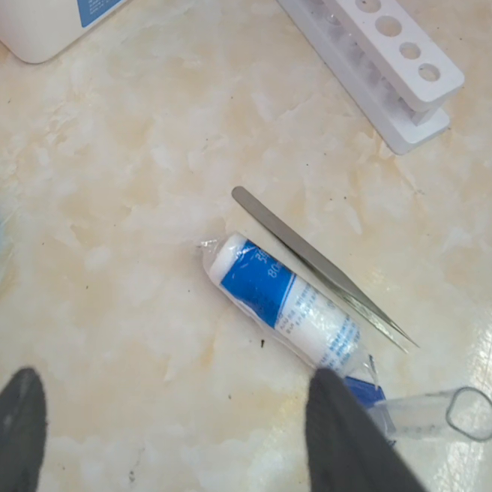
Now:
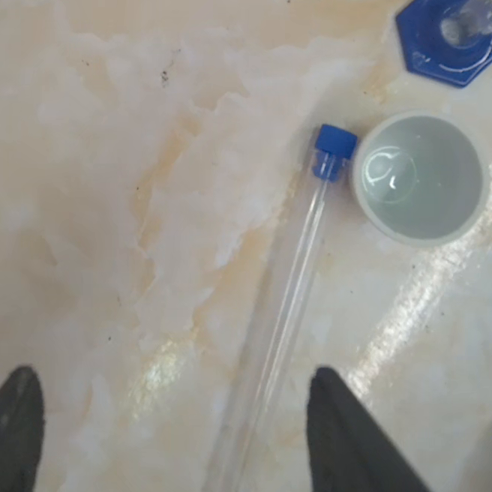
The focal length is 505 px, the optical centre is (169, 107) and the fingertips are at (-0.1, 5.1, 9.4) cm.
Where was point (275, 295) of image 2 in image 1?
out of view
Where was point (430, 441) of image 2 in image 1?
out of view
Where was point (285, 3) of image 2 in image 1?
[226, 399]
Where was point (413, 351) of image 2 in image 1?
out of view
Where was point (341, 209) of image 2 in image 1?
out of view
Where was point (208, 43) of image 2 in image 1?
[167, 440]
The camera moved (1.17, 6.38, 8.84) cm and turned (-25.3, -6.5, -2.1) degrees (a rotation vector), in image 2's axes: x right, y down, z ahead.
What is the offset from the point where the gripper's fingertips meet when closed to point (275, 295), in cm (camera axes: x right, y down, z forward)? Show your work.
Same point in image 1: out of view, so can't triangulate
Depth ≈ 21.4 cm
Right of the camera ≈ 4.5 cm
Down from the camera ≈ 7.5 cm
From the fingertips = (right, down, depth) − fingertips = (4.5, 7.5, 21.4) − (-0.1, 5.1, 9.4) = (4.6, 2.4, 12.0) cm
Between the fingers? no
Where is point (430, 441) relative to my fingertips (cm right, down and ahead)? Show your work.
Same point in image 1: out of view, so can't triangulate
Depth ≈ 20.2 cm
Right of the camera ≈ 10.5 cm
Down from the camera ≈ 12.5 cm
From the fingertips = (right, down, depth) − fingertips = (10.5, 12.5, 20.2) − (-0.1, 5.1, 9.4) = (10.6, 7.4, 10.8) cm
Between the fingers? no
